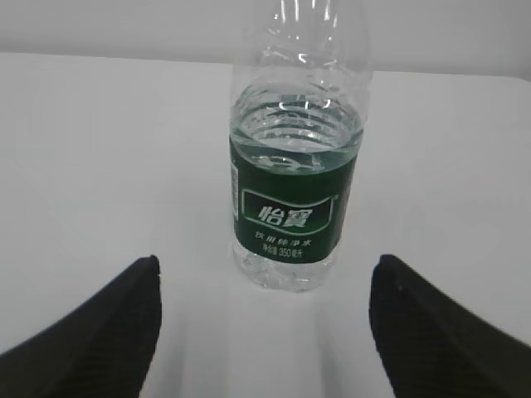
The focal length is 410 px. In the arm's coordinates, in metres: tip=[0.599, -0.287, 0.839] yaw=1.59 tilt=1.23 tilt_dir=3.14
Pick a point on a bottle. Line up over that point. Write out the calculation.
Bottle: pixel (298, 183)
Going straight down, the gripper lands at: (247, 382)
Gap right in the picture ≈ 0.016 m
Gap up in the picture ≈ 0.051 m
Picture right, in the arm's axes = (cos(yaw), sin(yaw)) = (cos(1.59), sin(1.59)) = (-0.019, 1.000)
Picture up, in the arm's axes = (-sin(yaw), cos(yaw)) = (-1.000, -0.019)
Move = gap right * picture right + gap up * picture up = 0.016 * (-0.019, 1.000) + 0.051 * (-1.000, -0.019) = (-0.051, 0.015) m
Goal = tip + move = (0.599, -0.287) + (-0.051, 0.015) = (0.548, -0.272) m
Length of the move = sqrt((-0.051)^2 + 0.015^2) = 0.053 m
Already lined up (within 0.02 m)? 0.053 >= 0.02, so no
